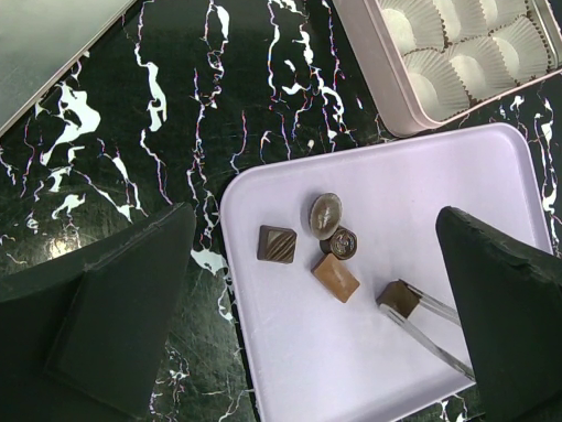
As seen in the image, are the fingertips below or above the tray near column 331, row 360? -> In the image, the fingertips are above the tray near column 331, row 360.
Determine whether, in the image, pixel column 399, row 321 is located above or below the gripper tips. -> In the image, pixel column 399, row 321 is below the gripper tips.
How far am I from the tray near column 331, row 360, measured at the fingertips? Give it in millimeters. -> Distance is 235 millimetres.
